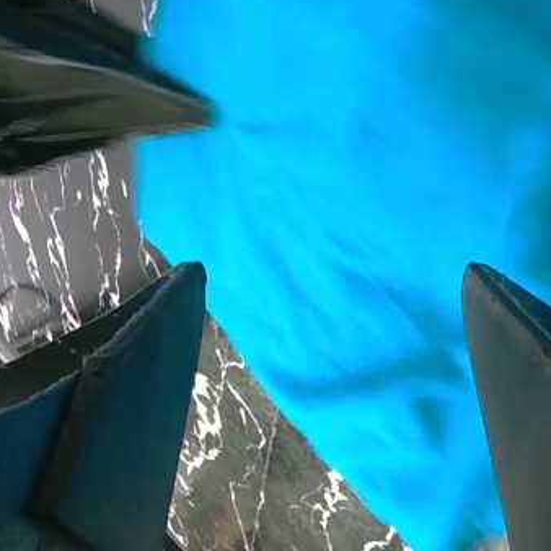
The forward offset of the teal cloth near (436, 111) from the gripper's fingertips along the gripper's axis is 0.05 metres.
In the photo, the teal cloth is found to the right of the gripper.
